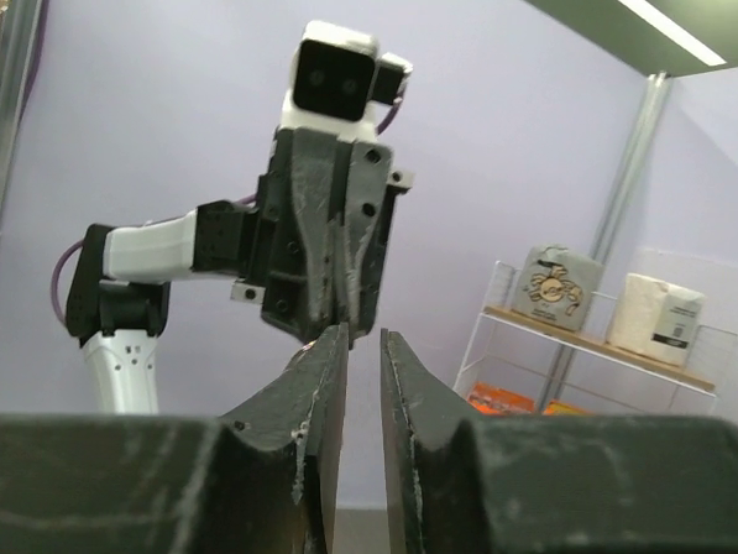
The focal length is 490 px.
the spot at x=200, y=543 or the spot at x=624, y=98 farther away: spot at x=624, y=98
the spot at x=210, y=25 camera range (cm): 66.7
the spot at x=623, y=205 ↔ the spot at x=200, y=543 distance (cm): 107.3
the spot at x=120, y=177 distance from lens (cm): 66.9
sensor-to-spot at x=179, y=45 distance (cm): 65.9
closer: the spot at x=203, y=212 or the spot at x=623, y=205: spot at x=203, y=212
